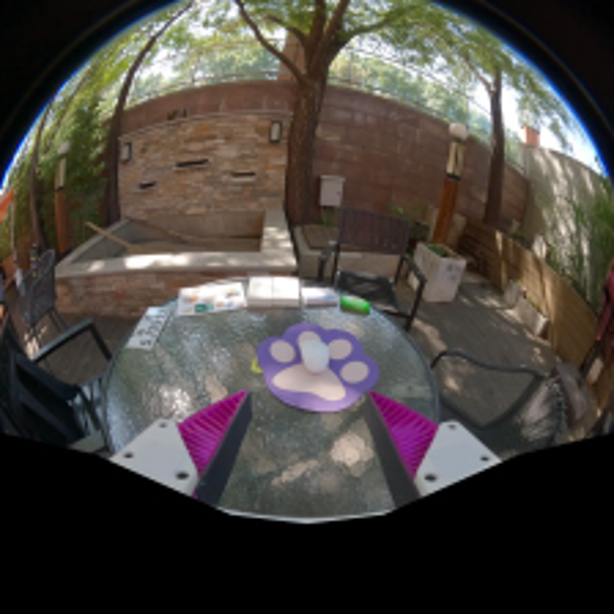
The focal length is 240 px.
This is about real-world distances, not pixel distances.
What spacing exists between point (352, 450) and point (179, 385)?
36.0 centimetres

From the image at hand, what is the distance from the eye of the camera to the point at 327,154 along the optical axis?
2906 mm

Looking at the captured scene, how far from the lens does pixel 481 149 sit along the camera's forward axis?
9.198 ft

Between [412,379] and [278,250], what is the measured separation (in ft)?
4.744

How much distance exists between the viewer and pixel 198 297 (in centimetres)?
68.9

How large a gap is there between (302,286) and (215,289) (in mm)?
288

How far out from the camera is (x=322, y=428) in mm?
392

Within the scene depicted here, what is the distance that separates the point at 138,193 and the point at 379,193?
3684mm

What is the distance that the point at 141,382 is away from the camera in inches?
16.07

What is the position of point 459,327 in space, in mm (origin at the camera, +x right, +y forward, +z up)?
(1461, 1972, -206)

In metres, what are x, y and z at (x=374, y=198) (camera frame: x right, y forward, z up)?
(1.034, 3.359, 1.664)

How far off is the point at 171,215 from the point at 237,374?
3327 mm

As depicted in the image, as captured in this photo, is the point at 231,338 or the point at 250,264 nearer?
the point at 231,338

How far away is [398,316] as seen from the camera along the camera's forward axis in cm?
125.1

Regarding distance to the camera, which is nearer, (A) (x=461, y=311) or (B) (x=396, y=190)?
(A) (x=461, y=311)

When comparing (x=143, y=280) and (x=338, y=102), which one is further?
(x=338, y=102)

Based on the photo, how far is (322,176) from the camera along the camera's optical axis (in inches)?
117.75

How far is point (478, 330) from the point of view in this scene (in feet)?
6.418

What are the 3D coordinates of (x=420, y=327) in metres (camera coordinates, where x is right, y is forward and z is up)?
(0.986, 1.921, -0.186)

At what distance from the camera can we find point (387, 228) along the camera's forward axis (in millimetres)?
1506

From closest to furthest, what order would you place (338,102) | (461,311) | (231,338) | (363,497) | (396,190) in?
(363,497)
(231,338)
(461,311)
(338,102)
(396,190)

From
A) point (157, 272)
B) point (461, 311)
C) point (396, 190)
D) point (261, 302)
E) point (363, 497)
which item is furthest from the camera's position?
point (396, 190)

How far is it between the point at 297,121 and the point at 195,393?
122.03 inches
